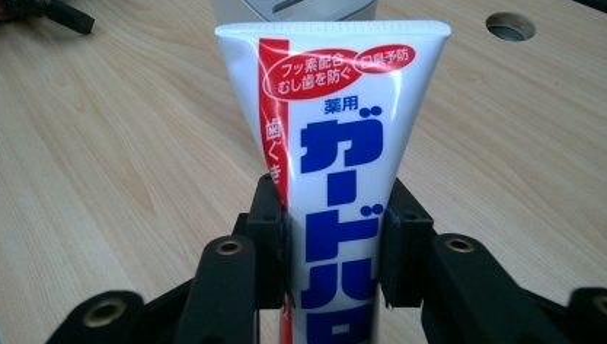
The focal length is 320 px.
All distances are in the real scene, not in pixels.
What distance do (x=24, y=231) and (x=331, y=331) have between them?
0.278 m

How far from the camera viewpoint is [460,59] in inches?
12.62

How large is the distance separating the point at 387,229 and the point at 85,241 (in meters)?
0.250

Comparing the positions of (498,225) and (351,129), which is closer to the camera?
(351,129)

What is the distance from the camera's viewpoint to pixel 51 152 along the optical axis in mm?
282

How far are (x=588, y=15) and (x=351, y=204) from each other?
43.7 centimetres

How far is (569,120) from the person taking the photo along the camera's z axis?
0.909 feet

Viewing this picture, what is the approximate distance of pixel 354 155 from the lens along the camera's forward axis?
75 millimetres

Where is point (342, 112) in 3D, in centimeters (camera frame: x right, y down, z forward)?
(0.9, -1.4, 7.3)

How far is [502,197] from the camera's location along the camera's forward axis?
244 mm

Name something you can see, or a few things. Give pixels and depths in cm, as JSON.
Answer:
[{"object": "tube", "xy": [336, 134], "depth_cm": 7.4}]

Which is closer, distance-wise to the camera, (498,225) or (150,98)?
(498,225)

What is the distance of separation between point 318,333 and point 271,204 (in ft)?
0.126

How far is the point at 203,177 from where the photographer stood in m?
0.264

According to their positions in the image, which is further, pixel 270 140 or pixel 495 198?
pixel 495 198

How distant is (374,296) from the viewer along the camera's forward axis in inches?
3.41

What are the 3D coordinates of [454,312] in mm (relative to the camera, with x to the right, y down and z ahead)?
(27, 25, 57)

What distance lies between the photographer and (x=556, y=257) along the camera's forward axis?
0.722ft
